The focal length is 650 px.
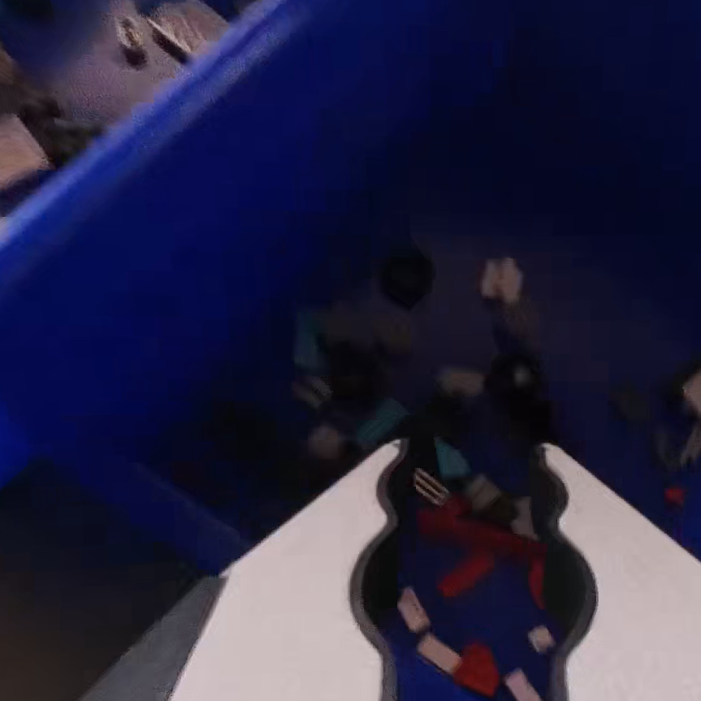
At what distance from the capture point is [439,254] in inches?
11.87

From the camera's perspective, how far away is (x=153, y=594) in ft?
0.80

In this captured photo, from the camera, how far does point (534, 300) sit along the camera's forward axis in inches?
11.52

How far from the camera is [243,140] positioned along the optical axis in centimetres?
21.8

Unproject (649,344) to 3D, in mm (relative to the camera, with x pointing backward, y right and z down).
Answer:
(-286, 137, -3)

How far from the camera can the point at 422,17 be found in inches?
10.21

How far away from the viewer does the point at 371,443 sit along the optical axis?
0.26m

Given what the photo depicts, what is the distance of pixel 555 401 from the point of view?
273 mm

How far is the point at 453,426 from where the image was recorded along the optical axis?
0.869 feet

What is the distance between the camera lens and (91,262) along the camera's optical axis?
0.20 meters
